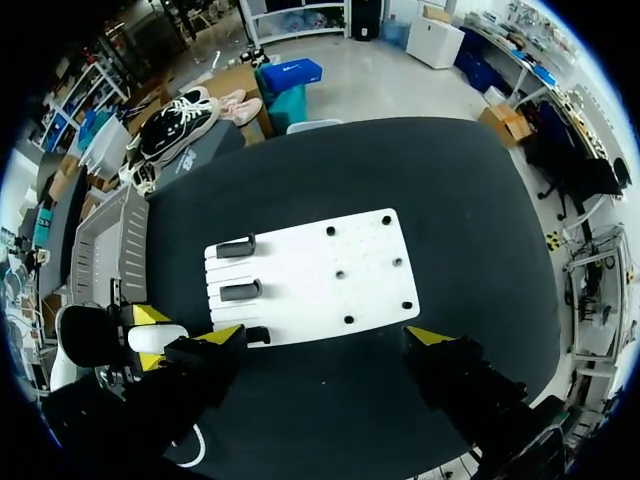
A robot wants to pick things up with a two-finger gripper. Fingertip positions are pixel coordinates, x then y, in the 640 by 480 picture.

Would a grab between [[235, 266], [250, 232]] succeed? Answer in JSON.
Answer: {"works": true}

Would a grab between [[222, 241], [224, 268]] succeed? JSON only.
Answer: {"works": true}

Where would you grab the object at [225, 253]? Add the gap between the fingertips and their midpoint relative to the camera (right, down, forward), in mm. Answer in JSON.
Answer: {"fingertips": [[240, 237], [243, 264]], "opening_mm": 41, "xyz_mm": [-119, 0, 287]}

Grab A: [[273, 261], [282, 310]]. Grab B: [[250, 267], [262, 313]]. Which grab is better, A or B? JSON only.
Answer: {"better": "B", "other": "slips"}

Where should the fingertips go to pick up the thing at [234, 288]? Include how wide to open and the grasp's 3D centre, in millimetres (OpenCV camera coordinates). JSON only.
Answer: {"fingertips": [[244, 277], [249, 307]], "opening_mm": 42, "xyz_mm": [-108, 57, 273]}

